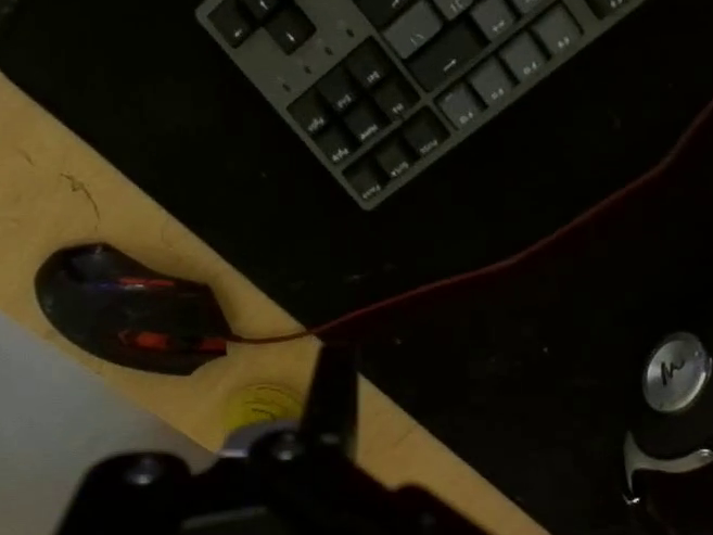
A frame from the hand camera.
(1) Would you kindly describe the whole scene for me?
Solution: A keyboard with dark and grey keys rests on a black surface at the top, while a dark mouse with red accents sits on a pale wooden strip at the left. A red cable runs from the mouse across the black surface, and a silvery disc with a dark mark and a curved metallic piece are at the lower right. Dark, blurry gripper parts cover the bottom, close to a yellow rounded object.
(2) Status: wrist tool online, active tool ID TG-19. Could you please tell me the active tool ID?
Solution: The active tool ID is TG-19.
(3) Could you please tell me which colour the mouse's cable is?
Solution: The cable is red.
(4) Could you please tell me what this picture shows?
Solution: It shows a dim view from above of a desk with a keyboard, a dark mouse with a red cable, and part of a dark gripper at the bottom edge.
(5) Looking at this photo, is point [600, 208] or point [15, 377] farther from where the picture was taken?
Solution: point [15, 377]
(6) Point [676, 378] closer than 70 centimeters to the lens?
Solution: yes
(7) At what distance from the camera does point [323, 163] appear?
Solution: 42.4 centimeters
(8) Where along the depth axis is the ear-cup disc seen at [678, 372], counting from the camera?
Solution: 40.7 centimeters
